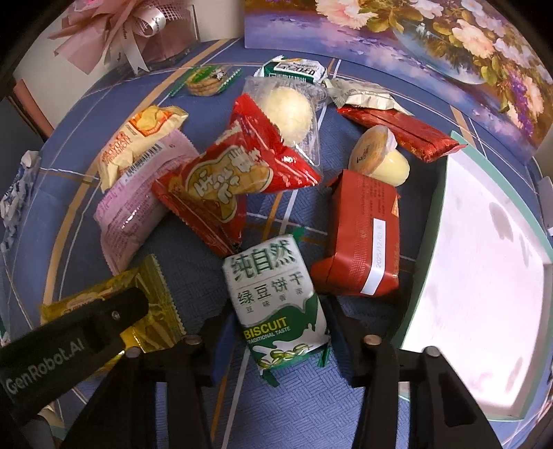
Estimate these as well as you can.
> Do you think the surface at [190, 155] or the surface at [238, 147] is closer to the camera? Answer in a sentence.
The surface at [238, 147] is nearer.
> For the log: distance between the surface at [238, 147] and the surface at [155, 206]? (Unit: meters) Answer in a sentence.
It comes to 0.068m.
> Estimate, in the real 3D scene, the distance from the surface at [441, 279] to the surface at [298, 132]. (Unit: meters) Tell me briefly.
About 0.148m apart.
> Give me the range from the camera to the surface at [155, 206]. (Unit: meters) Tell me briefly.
About 0.119m from the camera.
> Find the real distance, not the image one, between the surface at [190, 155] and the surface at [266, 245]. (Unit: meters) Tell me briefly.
Estimated: 0.085m.
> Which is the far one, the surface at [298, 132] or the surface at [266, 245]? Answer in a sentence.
The surface at [298, 132] is farther.
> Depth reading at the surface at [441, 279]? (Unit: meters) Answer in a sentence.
It's 0.121m away.
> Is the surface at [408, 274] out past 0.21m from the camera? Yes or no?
no
